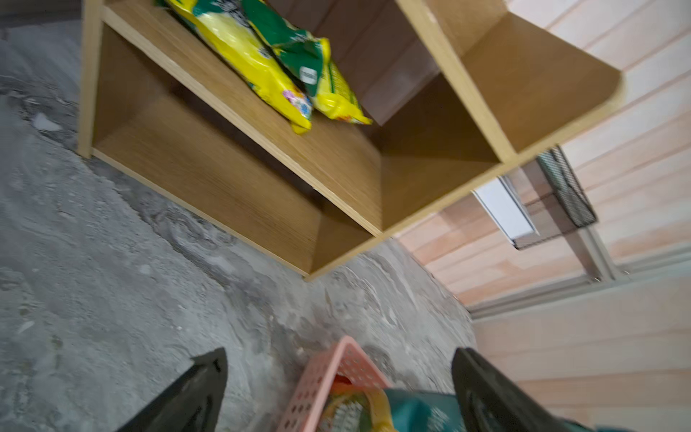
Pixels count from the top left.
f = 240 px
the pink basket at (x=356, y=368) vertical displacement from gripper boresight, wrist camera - Down: 22.2 centimeters.
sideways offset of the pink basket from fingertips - Right: 2.3 centimeters.
